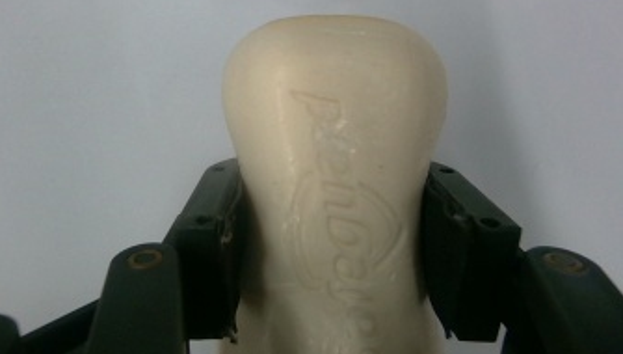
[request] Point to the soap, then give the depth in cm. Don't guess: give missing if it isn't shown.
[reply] column 331, row 202, 6.9 cm
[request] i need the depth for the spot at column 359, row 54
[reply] 7.1 cm.
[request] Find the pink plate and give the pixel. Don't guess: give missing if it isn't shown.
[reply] missing
